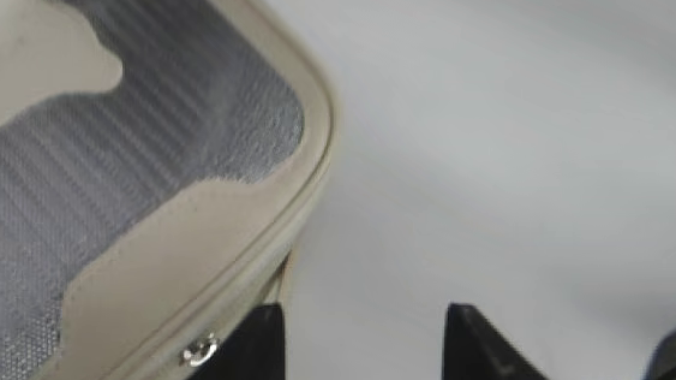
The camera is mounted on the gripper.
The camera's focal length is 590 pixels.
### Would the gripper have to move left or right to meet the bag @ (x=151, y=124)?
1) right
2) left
2) left

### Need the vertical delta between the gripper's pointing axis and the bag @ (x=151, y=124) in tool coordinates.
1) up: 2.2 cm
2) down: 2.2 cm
1) up: 2.2 cm

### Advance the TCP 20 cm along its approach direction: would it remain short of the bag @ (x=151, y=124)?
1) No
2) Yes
1) No

